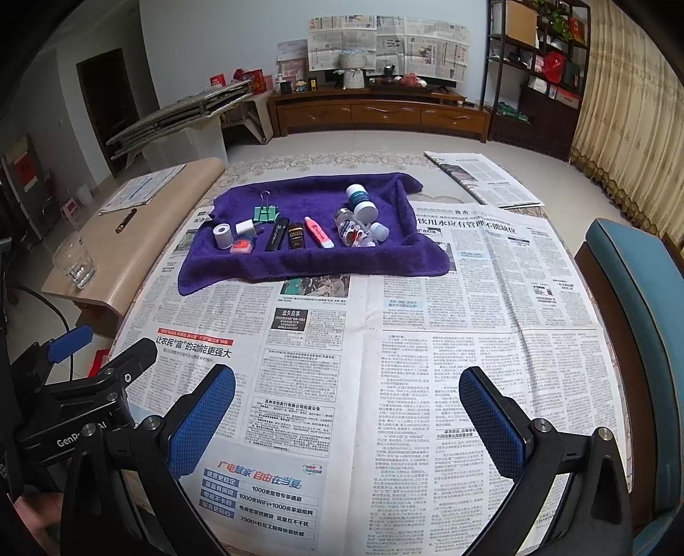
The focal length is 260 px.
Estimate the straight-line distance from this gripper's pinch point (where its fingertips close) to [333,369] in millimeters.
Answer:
148

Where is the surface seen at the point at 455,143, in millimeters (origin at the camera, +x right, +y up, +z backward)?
(860, 1184, -1724)

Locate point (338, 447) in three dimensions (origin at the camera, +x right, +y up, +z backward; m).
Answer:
(-0.008, -0.146, -0.218)

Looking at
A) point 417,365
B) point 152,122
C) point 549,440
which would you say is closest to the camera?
point 549,440

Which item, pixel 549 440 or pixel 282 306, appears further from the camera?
pixel 282 306

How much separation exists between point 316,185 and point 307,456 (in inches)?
17.08

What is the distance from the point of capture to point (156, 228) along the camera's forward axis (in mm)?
408

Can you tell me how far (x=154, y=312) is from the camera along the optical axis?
12.91 inches

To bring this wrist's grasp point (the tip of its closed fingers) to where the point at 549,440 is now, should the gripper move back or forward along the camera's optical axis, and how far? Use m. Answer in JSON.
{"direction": "back", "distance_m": 0.075}

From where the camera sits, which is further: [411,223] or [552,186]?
[552,186]

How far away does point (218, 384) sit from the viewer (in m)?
0.094

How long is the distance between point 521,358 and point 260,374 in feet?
0.992

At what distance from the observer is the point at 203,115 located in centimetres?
98.7

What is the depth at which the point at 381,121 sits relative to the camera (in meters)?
1.788

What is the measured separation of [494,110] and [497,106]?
0.261 ft

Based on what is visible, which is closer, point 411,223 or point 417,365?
point 417,365

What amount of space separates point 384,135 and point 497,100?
1100 millimetres

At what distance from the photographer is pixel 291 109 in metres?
1.735

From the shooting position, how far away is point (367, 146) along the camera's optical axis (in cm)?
165.6

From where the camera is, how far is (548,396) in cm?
22.0

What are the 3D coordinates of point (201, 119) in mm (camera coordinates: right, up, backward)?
(-757, 893, -993)

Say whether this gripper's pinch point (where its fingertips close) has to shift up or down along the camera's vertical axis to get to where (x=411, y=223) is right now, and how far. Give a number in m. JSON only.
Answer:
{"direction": "up", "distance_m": 0.135}

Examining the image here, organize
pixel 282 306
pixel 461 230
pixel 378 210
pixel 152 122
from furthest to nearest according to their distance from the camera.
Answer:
pixel 152 122, pixel 378 210, pixel 461 230, pixel 282 306

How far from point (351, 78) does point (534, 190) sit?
5.119 ft

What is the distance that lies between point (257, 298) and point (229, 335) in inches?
2.42

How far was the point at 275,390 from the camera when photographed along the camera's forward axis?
10.10 inches

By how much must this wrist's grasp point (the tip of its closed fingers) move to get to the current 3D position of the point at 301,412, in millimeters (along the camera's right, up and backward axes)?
(-47, -83, -112)
